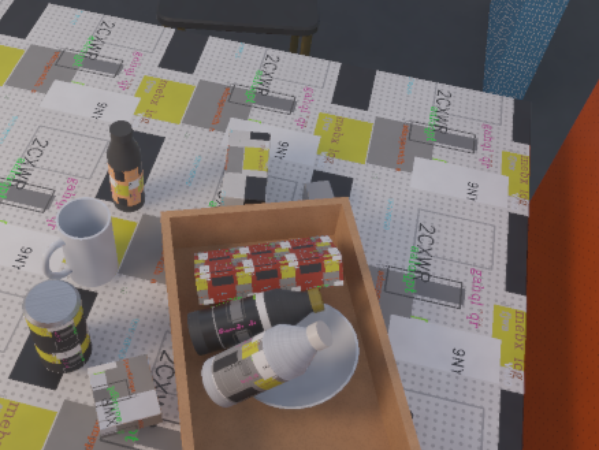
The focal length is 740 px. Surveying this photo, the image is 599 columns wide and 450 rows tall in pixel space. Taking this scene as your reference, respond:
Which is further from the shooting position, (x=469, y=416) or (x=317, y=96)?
(x=317, y=96)

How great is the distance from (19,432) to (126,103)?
0.573 meters

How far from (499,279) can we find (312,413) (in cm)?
35.0

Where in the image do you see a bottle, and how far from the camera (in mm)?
(263, 361), 799 mm

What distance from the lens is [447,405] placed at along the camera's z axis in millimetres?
943

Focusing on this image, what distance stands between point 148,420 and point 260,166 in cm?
38.8

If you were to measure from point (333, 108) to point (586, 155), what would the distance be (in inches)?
16.39

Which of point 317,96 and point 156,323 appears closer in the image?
point 156,323

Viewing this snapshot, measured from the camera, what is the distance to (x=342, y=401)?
3.039ft

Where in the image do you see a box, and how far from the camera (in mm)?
[125,395], 871 mm

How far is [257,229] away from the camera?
3.413 ft

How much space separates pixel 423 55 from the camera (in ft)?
8.895

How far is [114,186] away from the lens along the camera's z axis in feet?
3.404

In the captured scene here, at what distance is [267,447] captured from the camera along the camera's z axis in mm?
878

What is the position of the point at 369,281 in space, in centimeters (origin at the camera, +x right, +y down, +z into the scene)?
(9.0, 7.2, 95.6)

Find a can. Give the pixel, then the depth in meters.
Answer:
[58, 326], 0.817 meters

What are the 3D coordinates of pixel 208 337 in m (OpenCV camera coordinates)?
(-0.109, 0.135, 0.882)

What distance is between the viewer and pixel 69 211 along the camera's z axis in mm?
947

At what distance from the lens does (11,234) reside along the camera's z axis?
1.028 meters
